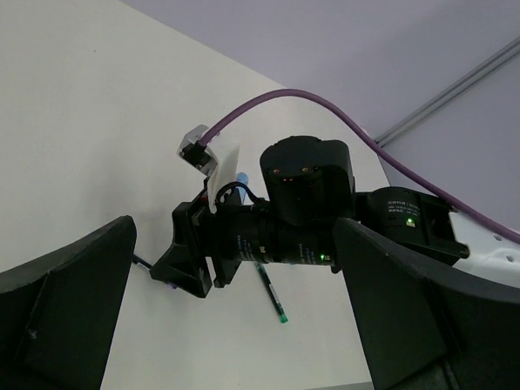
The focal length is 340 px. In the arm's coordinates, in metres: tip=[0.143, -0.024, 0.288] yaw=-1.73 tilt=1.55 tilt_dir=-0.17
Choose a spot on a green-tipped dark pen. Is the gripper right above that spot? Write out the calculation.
Green-tipped dark pen: pixel (261, 270)
Spot straight below the gripper: (76, 352)
Error right in the image ≈ 0.227 m
Error up in the image ≈ 0.148 m
Image right, in the arm's axes = (cos(yaw), sin(yaw)) = (cos(-1.73), sin(-1.73)) = (-0.159, -0.987)
Image up, in the arm's axes = (-sin(yaw), cos(yaw)) = (0.987, -0.159)
Move = error right × image right + error up × image up = 0.227 × (-0.159, -0.987) + 0.148 × (0.987, -0.159) = (0.110, -0.248) m
Goal = tip + move = (0.143, -0.024) + (0.110, -0.248) = (0.253, -0.272) m
Distance to move = √(0.110² + (-0.248)²) = 0.271 m
Lined up (within 0.02 m)? 0.271 ≥ 0.02, so no
